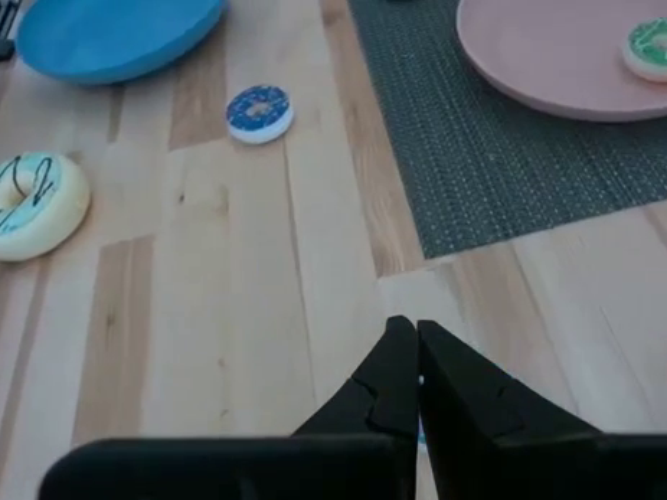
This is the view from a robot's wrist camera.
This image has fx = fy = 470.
How much distance separates the camera from the point at x=208, y=252 (mm)?

Its depth is about 304 millimetres.

How much distance separates the camera from the point at x=530, y=103 (mm)?

Its depth is about 279 millimetres.

How much distance separates the camera from the point at x=431, y=77 (mm)?

Its depth is about 344 millimetres.

How much distance separates the camera from the point at x=467, y=149 (mm)?

Its depth is about 302 millimetres.

How much distance separates the camera from the point at x=334, y=105 (mm)?

Its depth is about 351 millimetres.

How much distance separates the camera from the point at x=638, y=28 (mm)?

Its depth is about 295 millimetres.

What distance separates the point at x=516, y=293 from the camera (mm)?

It's about 244 millimetres away.

